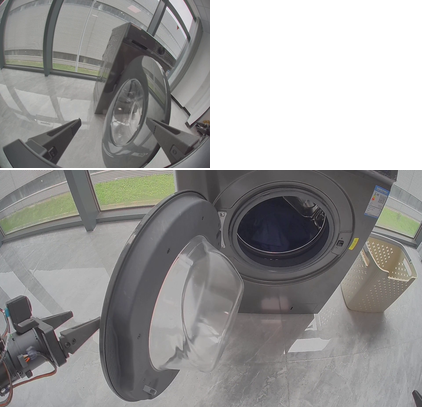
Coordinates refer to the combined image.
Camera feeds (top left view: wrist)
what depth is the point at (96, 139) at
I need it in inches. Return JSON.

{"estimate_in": 20.0}

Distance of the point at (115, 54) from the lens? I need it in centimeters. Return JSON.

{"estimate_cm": 38.3}

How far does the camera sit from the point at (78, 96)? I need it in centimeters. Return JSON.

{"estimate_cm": 85.5}

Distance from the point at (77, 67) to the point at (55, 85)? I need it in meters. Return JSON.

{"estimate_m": 0.454}

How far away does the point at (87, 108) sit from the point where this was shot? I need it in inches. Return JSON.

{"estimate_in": 29.7}

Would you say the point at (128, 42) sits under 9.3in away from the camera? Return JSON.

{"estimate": false}

